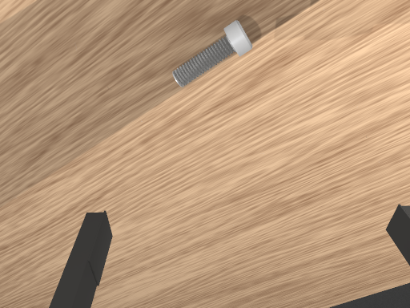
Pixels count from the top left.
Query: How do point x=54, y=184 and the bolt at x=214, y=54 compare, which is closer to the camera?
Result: bolt at x=214, y=54
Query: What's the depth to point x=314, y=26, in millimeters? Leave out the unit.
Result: 244
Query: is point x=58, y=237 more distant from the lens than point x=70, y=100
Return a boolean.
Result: True
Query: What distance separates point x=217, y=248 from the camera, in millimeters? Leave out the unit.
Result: 413
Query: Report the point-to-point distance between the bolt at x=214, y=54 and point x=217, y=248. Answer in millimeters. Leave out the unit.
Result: 272
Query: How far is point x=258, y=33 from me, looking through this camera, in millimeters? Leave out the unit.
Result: 246
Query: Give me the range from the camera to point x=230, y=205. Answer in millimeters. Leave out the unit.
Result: 365
